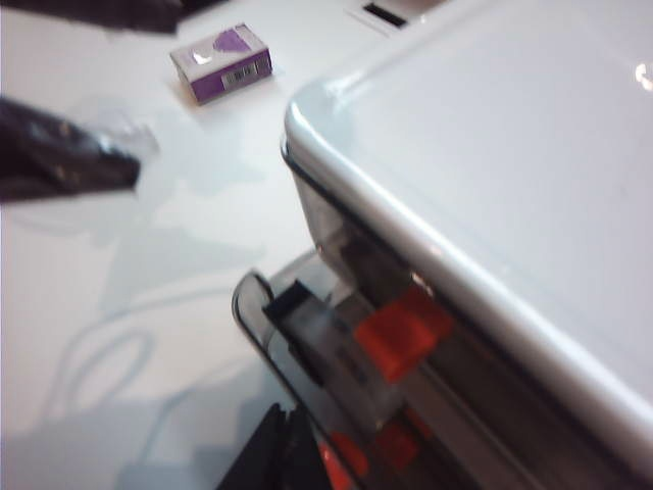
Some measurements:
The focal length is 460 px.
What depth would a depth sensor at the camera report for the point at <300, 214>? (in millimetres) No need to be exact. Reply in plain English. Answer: Its depth is about 322 millimeters.
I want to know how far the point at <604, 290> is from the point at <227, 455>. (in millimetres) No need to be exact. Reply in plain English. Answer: Just about 203 millimeters.
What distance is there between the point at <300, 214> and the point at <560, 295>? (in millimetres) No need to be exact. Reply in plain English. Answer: Roughly 242 millimeters.
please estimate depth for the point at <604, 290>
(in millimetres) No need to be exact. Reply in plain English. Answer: The depth is 90 millimeters.
